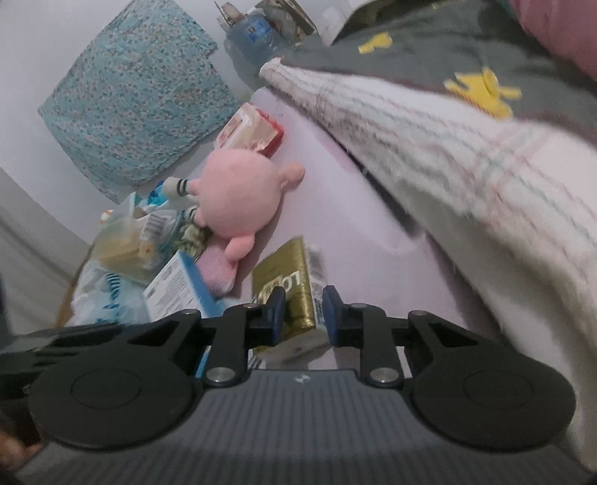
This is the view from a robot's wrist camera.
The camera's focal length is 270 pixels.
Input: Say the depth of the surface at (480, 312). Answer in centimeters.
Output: Approx. 13.1 centimeters.
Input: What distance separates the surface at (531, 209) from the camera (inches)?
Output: Approx. 3.5 inches.
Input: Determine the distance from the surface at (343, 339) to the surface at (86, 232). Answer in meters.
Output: Approx. 1.996 meters.
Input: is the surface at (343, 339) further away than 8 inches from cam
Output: No.
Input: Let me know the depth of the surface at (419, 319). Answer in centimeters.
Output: Approx. 8.2 centimeters.
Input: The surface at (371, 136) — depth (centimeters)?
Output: Approx. 21.4 centimeters.
